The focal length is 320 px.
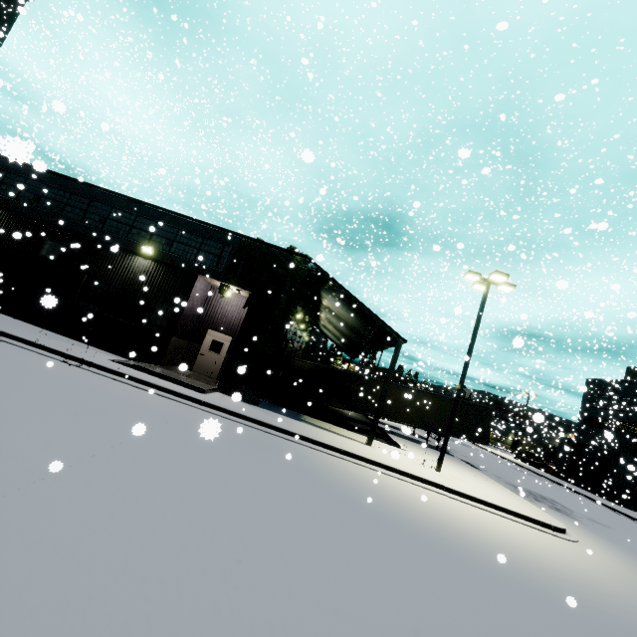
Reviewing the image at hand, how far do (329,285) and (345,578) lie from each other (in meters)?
13.7

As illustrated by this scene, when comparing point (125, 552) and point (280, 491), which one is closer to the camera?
point (125, 552)

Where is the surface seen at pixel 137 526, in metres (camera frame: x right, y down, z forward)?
(-2.48, 2.85, 4.37)

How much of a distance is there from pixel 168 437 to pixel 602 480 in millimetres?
43948

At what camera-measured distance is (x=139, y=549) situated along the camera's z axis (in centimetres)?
396

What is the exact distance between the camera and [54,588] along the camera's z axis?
3.07 metres

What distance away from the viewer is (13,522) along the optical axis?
3693 mm

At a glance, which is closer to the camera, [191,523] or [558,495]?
[191,523]

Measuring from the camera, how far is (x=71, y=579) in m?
3.22

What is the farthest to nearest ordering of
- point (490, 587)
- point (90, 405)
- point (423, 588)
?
point (90, 405)
point (490, 587)
point (423, 588)

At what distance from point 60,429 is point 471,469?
68.7 ft

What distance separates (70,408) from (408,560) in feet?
27.1

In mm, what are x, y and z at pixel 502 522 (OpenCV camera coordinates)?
(6428, 7125, 11148)

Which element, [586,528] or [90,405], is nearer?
[90,405]

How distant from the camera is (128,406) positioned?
9391 mm

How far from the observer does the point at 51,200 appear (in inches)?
680

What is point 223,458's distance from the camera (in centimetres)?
793

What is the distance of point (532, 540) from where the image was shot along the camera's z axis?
10.2m

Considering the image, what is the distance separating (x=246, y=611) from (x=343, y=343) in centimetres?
2962

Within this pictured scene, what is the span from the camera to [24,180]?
1747 cm

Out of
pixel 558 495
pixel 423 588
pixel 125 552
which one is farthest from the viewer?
pixel 558 495

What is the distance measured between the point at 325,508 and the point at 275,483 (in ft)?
4.25

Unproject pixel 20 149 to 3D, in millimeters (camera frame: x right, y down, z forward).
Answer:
(-1378, -780, 1473)
